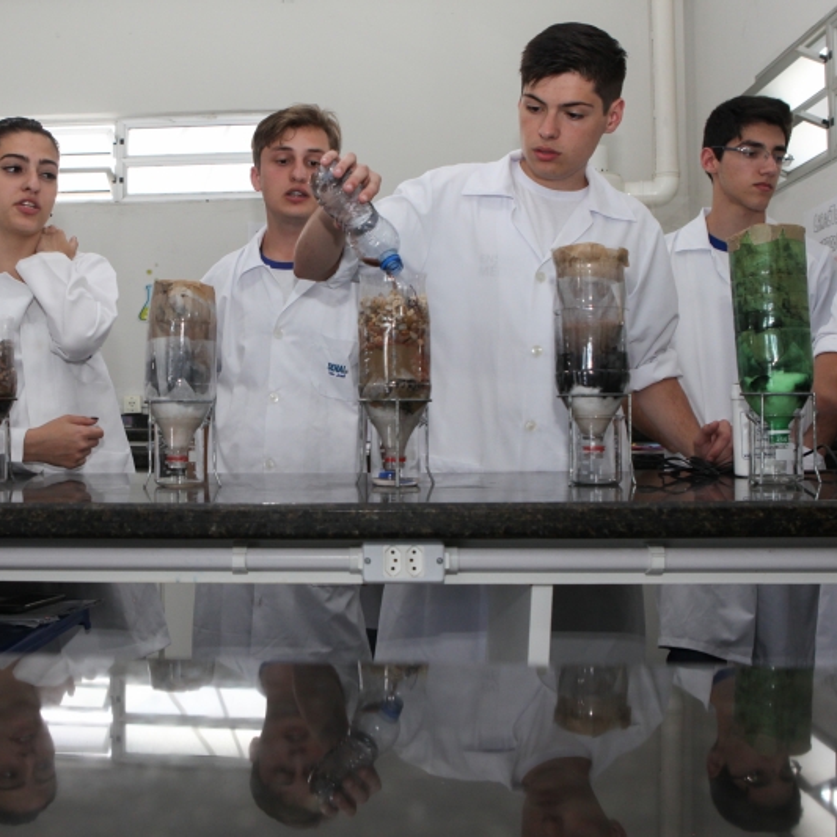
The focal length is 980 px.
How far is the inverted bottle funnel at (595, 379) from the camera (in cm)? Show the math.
Edges: (589, 243), (594, 486)
Physical span: about 30.1 cm
Span in the image = sqrt((594 - 589)^2 + (486 - 243)^2) = 243 px
Distance from the camera = focal length * physical span / span in the image = 980 * 30.1 / 243 = 121.4 cm
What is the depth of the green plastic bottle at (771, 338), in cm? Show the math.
Edges: (764, 222), (776, 428)
Physical span: about 24.6 cm
Span in the image = sqrt((776 - 764)^2 + (428 - 222)^2) = 206 px
Distance from the camera = focal length * physical span / span in the image = 980 * 24.6 / 206 = 117.0 cm
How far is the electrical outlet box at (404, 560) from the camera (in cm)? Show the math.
Edges: (363, 563), (444, 562)
Physical span: about 8.1 cm
Span in the image = sqrt((444 - 363)^2 + (563 - 562)^2) = 81 px
Distance from the camera = focal length * physical span / span in the image = 980 * 8.1 / 81 = 98.0 cm
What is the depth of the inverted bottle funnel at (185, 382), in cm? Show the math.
Edges: (180, 279), (180, 487)
Physical span: about 27.4 cm
Span in the image = 487 - 279 = 208 px
Distance from the camera = focal length * physical span / span in the image = 980 * 27.4 / 208 = 129.1 cm
